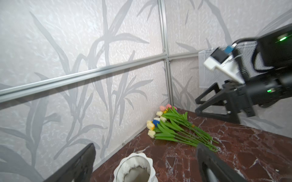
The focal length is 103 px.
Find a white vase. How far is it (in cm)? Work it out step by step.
Location: (134, 166)
Endpoints: (117, 166), (153, 166)
Span in the image = 153 - 117 = 36 px
True span ≈ 6.5 cm
Distance from the camera = focal length × true span / span in the image = 103 × 6.5 / 36 = 18.6 cm
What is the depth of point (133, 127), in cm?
64.1
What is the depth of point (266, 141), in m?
0.428
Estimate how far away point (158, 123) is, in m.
0.601
